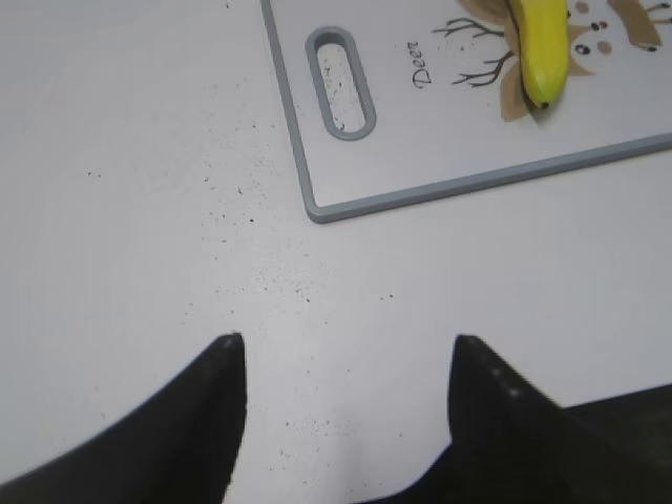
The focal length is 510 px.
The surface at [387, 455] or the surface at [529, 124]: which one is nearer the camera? the surface at [387, 455]
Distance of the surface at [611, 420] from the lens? 31.5 centimeters
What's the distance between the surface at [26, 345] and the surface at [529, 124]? 39.0 centimeters
